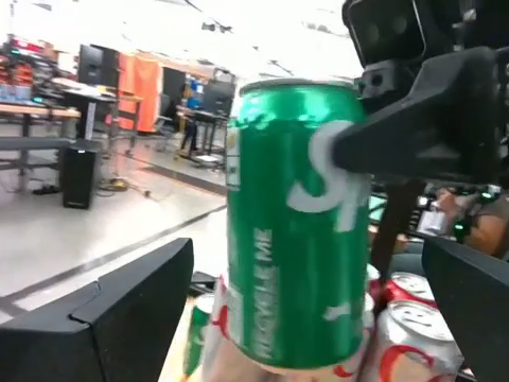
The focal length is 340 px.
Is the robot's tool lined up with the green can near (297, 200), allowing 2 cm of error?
yes
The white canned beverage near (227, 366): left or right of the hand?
left
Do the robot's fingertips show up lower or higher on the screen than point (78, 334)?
higher
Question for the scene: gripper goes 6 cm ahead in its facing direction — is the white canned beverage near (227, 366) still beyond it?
yes
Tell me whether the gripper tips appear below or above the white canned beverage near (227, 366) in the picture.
above
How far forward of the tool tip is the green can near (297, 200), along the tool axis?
2.8 cm
